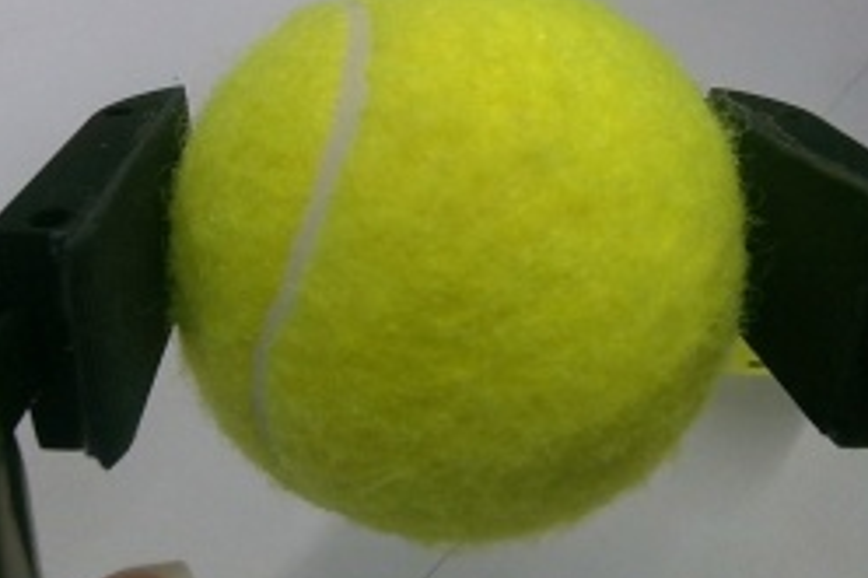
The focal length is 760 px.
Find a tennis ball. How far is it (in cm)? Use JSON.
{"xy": [460, 218], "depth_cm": 7.4}
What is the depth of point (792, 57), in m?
0.31
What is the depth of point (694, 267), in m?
0.08
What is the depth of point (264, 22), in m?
0.29
